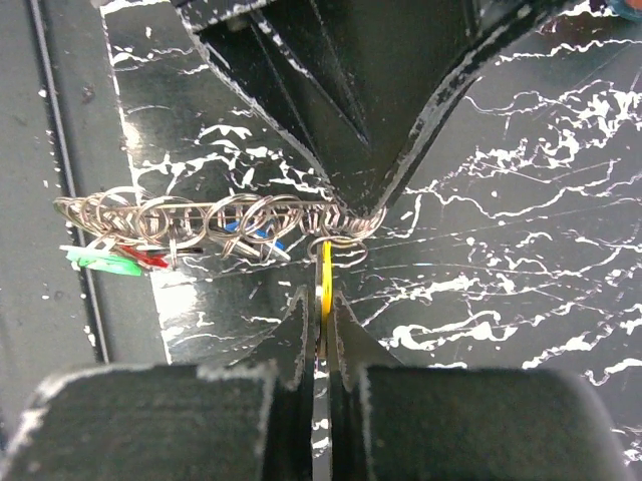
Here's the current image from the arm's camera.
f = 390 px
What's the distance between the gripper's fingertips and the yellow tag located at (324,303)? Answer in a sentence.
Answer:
The distance separating the yellow tag located at (324,303) from the fingertips is 2.9 centimeters.
